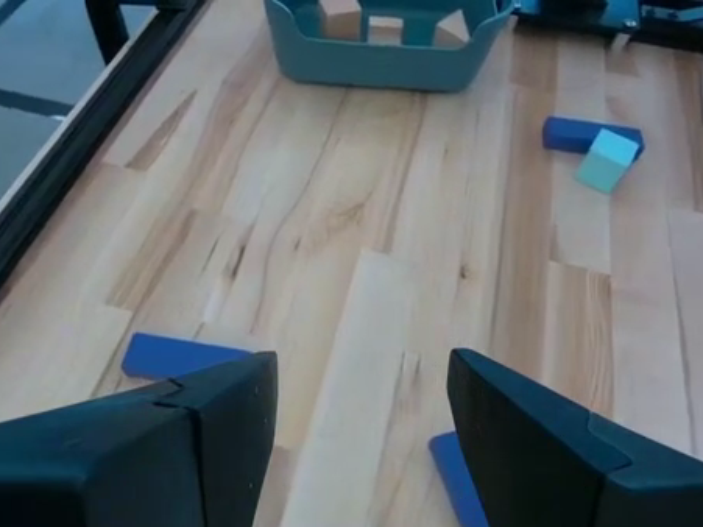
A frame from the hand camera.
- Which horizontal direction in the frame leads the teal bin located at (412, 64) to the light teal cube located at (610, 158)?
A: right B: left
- A
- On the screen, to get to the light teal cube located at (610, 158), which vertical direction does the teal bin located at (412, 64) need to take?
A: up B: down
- B
